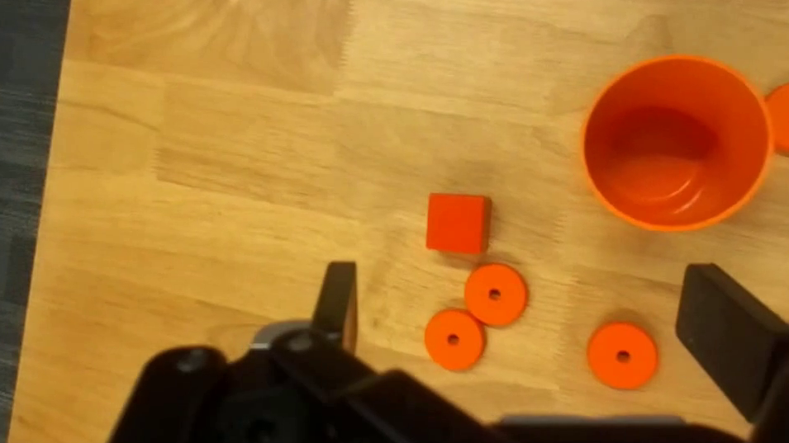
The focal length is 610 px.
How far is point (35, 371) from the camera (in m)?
0.464
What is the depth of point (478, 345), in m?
0.360
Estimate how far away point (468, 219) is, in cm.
34.2
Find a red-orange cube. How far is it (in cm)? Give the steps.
Position in the image: (458, 212)
Edges: (427, 221), (488, 226)
Size in pixels = sqrt((488 - 427)**2 + (226 - 221)**2) = 61 px
Actual size ~ 3.5 cm
Depth = focal length * actual size / size in pixels = 610 * 3.5 / 61 = 35.0 cm
